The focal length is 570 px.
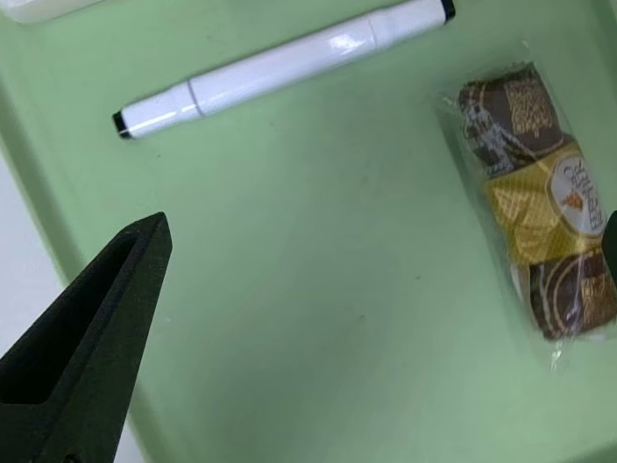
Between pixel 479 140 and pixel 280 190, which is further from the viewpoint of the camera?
pixel 280 190

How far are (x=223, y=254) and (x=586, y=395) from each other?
0.182 meters

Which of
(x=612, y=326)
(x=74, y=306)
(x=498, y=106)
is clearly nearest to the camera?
(x=74, y=306)

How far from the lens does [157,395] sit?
0.877 feet

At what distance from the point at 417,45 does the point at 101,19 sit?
0.141 metres

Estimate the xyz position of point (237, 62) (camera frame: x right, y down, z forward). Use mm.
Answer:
(-30, -71, 247)

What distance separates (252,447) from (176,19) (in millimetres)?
199

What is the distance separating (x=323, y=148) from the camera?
25.9cm

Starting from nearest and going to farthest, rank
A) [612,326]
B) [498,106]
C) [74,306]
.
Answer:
[74,306], [498,106], [612,326]

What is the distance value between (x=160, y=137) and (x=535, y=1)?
178 millimetres

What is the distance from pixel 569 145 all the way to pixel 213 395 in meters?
0.191

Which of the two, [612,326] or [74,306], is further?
[612,326]

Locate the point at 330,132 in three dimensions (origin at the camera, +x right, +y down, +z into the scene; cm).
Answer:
(1.1, -4.4, 25.8)

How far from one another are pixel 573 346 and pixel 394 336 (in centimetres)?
8.4

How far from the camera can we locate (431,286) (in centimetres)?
25.9

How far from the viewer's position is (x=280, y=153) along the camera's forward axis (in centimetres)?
26.0

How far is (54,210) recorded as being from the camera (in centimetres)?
26.5

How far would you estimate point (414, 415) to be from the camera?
0.262 m

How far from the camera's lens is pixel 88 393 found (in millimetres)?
80

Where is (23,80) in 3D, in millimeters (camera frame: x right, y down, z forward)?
(-128, -68, 264)

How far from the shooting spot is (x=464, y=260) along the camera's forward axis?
258mm

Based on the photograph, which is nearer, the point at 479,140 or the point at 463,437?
the point at 479,140

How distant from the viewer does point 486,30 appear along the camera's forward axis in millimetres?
253
